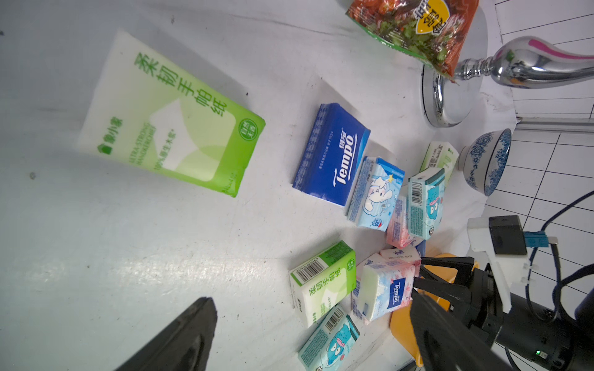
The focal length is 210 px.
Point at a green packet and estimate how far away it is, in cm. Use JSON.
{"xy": [161, 124], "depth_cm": 10.1}
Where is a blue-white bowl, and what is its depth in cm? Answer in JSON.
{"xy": [483, 156], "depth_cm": 35.7}
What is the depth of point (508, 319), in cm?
23.2
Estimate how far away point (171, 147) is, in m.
0.106
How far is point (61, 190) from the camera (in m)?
0.107
